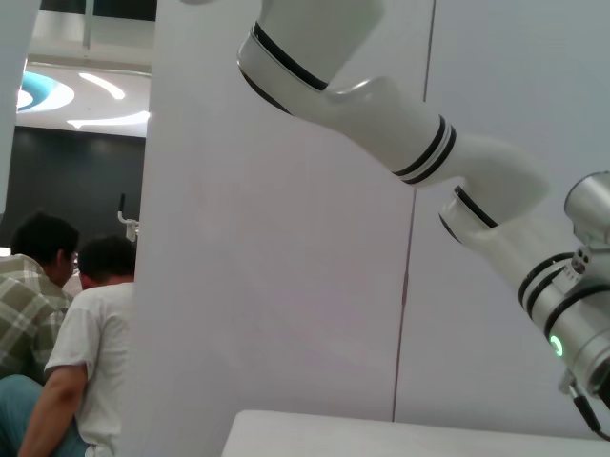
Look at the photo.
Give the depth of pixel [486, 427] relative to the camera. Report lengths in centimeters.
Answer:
74.7
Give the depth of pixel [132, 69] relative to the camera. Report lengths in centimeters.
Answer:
266.2
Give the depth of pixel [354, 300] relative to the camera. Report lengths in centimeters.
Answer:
74.7
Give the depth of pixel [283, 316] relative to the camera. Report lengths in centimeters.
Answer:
74.7
